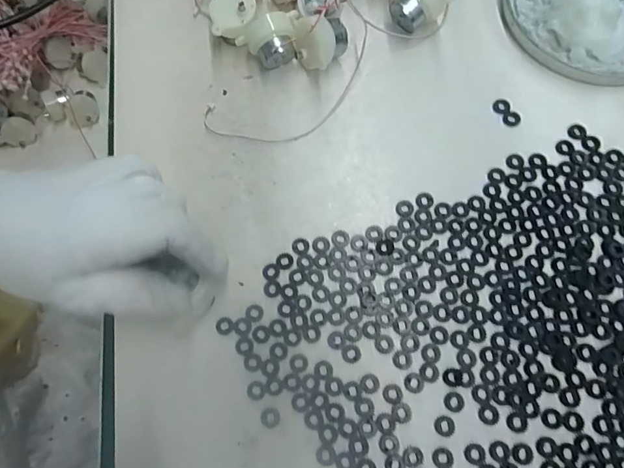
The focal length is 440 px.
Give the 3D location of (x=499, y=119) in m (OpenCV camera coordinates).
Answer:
(0.120, -0.074, 0.292)

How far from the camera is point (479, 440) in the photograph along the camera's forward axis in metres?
0.238

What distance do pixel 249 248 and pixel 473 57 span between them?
200mm

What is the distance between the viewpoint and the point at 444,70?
304 millimetres

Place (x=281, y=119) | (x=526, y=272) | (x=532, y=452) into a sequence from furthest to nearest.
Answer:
1. (x=281, y=119)
2. (x=526, y=272)
3. (x=532, y=452)

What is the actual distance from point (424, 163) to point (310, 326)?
0.126m

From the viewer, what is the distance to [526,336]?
253mm

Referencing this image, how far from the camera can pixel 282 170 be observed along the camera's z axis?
0.934 ft

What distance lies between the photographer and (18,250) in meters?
0.209

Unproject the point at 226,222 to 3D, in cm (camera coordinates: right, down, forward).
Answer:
(-5.4, -0.7, 27.2)

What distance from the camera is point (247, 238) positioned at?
0.270 m

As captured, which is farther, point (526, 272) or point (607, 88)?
point (607, 88)

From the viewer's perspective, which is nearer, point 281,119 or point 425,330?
point 425,330

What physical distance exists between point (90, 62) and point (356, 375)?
441 mm

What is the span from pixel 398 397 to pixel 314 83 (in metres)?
0.207

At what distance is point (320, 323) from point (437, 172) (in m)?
0.120

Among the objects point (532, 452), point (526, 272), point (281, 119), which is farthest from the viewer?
point (281, 119)

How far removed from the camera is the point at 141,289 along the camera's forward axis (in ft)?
0.730

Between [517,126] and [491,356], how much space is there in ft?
0.477

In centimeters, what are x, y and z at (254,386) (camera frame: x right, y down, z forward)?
(-3.3, 8.5, 24.6)

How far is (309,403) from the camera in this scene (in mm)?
244

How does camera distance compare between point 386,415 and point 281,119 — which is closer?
point 386,415

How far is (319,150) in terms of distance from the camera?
28.8 centimetres
